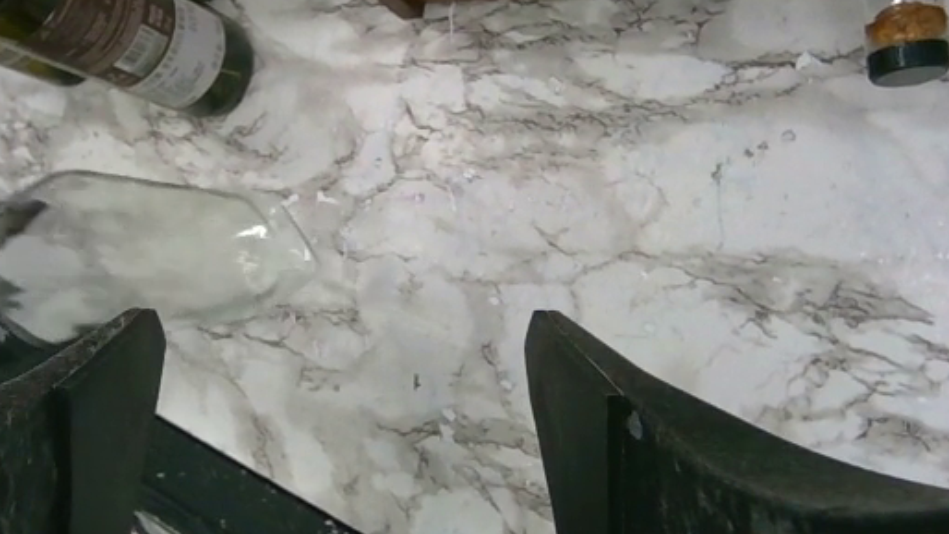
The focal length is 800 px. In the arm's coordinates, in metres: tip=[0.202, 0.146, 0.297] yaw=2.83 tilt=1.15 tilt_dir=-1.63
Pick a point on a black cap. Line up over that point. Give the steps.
Black cap: at (907, 63)
Where the gripper would land: (653, 367)
Error right in the picture ≈ 0.118 m
Error up in the picture ≈ 0.113 m
Picture right, in the arm's axes = (cos(yaw), sin(yaw)) = (cos(2.83), sin(2.83)) = (-0.952, 0.307)
Picture up, in the arm's axes = (-sin(yaw), cos(yaw)) = (-0.307, -0.952)
Move = error right × picture right + error up × picture up = 0.118 × (-0.952, 0.307) + 0.113 × (-0.307, -0.952) = (-0.147, -0.071) m
Target = tip + move = (0.202, 0.146) + (-0.147, -0.071) = (0.055, 0.075) m
Length of the move = √((-0.147)² + (-0.071)²) = 0.163 m
Lined up already (within 0.02 m)? 0.163 ≥ 0.02, so no
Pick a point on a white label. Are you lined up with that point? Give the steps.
White label: at (178, 82)
Where the gripper would land: (653, 367)
Error right in the picture ≈ -0.258 m
Error up in the picture ≈ 0.179 m
Picture right, in the arm's axes = (cos(yaw), sin(yaw)) = (cos(2.83), sin(2.83)) = (-0.952, 0.307)
Picture up, in the arm's axes = (-sin(yaw), cos(yaw)) = (-0.307, -0.952)
Move = error right × picture right + error up × picture up = -0.258 × (-0.952, 0.307) + 0.179 × (-0.307, -0.952) = (0.191, -0.250) m
Target = tip + move = (0.202, 0.146) + (0.191, -0.250) = (0.393, -0.104) m
Length of the move = √(0.191² + (-0.250)²) = 0.315 m
Lined up (within 0.02 m)? 0.315 ≥ 0.02, so no
